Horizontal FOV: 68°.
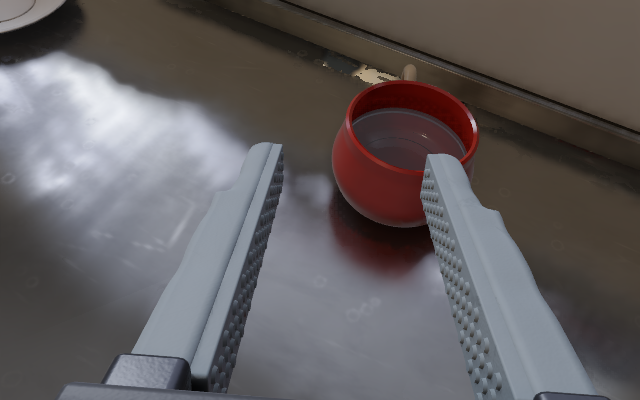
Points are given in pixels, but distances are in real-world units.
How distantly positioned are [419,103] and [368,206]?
98mm

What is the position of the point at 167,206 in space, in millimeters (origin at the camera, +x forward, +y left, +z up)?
(361, 116, -5)

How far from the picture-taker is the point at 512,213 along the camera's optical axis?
0.375 m

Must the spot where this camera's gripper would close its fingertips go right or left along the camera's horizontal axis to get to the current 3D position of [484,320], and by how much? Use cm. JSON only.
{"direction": "right", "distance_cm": 2.1}

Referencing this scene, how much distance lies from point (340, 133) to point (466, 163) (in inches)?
3.53

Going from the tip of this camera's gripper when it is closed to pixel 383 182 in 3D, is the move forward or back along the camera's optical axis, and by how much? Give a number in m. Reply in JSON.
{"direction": "forward", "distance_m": 0.143}

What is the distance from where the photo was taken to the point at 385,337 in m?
0.309

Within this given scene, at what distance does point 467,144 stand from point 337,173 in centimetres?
9.7

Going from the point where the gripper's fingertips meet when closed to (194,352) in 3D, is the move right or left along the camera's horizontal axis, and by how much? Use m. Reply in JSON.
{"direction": "left", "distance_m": 0.033}

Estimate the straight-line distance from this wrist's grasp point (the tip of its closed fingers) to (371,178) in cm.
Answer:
14.8

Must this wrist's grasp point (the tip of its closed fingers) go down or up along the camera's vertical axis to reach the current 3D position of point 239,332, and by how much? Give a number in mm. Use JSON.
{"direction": "down", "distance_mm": 38}

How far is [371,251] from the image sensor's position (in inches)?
13.68

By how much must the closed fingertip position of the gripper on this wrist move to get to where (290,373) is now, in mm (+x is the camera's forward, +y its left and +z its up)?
(125, 30, -118)

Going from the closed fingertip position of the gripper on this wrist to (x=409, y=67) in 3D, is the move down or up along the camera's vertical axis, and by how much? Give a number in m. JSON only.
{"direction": "up", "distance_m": 0.093}

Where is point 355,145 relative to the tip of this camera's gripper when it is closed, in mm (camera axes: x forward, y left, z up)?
(144, -12, 25)

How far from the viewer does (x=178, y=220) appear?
0.354m

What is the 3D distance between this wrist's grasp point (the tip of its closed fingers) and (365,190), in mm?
155

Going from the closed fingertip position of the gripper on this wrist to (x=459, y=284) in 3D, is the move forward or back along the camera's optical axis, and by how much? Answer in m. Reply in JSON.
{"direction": "back", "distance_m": 0.058}

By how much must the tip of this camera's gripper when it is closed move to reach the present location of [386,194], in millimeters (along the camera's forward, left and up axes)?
(147, -33, -7)

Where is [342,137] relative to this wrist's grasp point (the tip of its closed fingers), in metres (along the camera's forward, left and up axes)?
(0.165, -0.004, 0.033)
